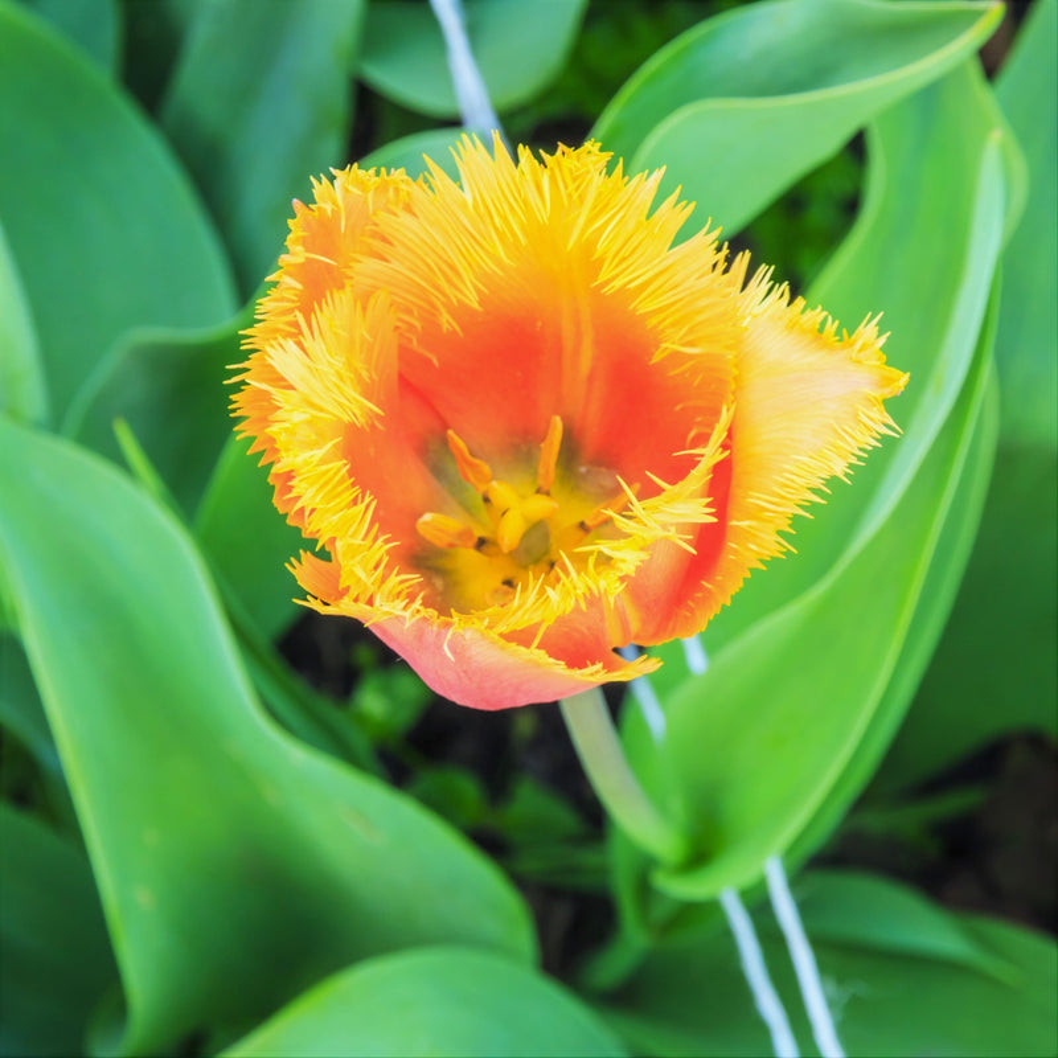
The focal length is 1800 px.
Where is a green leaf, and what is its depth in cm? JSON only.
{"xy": [813, 634], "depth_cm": 29.1}
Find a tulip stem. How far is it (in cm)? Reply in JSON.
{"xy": [618, 778], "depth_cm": 27.6}
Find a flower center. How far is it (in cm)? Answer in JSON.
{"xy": [516, 524], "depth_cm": 25.6}
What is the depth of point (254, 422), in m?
0.226
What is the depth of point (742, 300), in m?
0.216
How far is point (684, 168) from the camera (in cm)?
28.2
